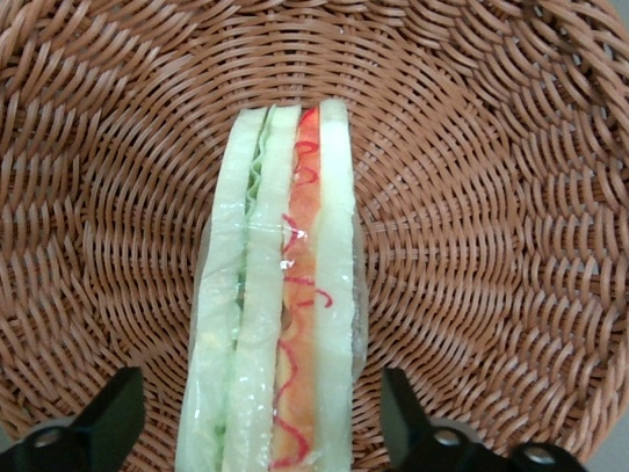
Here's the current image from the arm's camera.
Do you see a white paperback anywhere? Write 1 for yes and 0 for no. 0
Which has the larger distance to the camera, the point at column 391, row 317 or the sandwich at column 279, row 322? The point at column 391, row 317.
